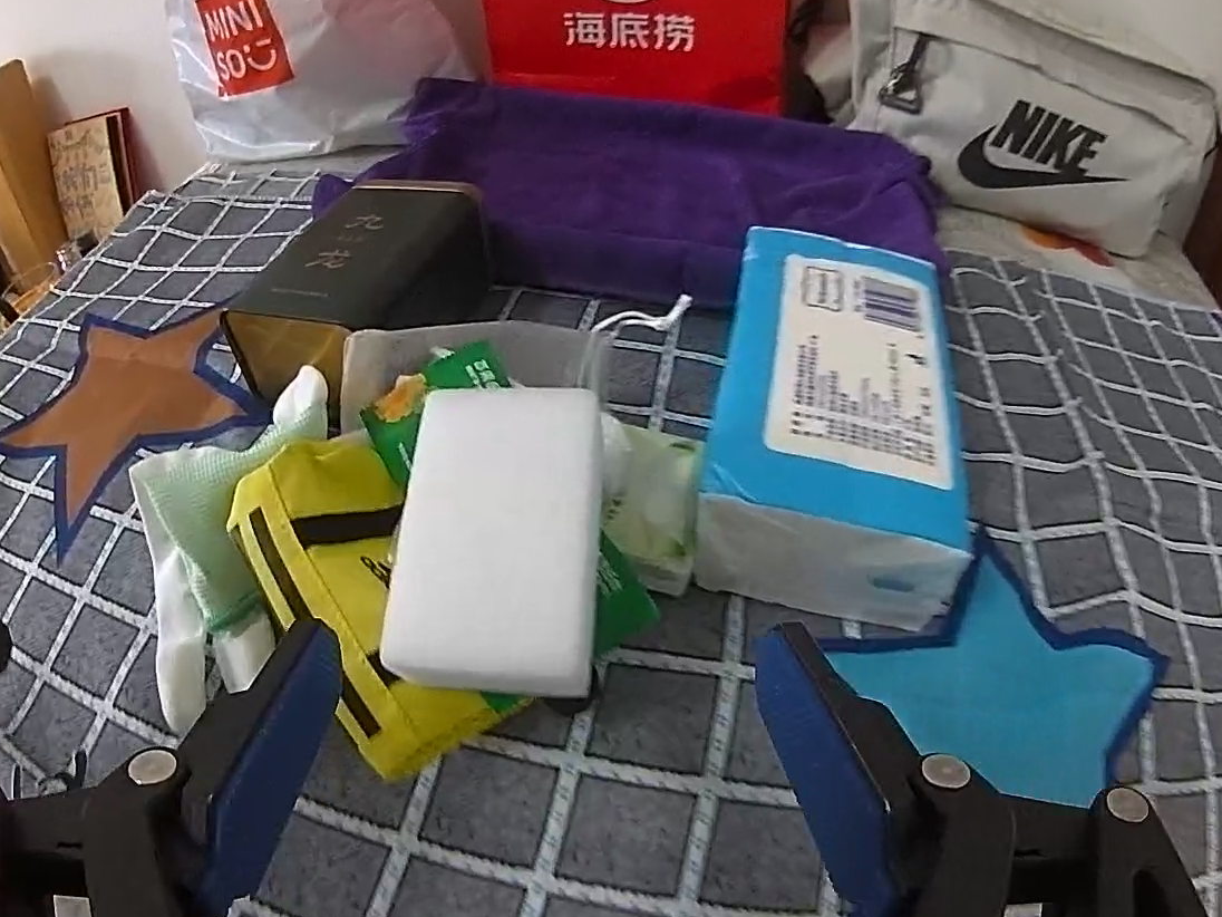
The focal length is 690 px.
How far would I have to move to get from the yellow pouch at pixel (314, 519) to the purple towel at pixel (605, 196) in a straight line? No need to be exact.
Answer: Straight line: 0.31 m.
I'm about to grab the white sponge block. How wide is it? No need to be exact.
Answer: Best guess: 0.05 m.
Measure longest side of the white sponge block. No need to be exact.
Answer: Maybe 0.08 m.
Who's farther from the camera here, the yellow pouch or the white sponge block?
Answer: My answer is the yellow pouch.
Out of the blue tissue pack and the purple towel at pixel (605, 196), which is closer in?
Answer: The blue tissue pack is nearer the lens.
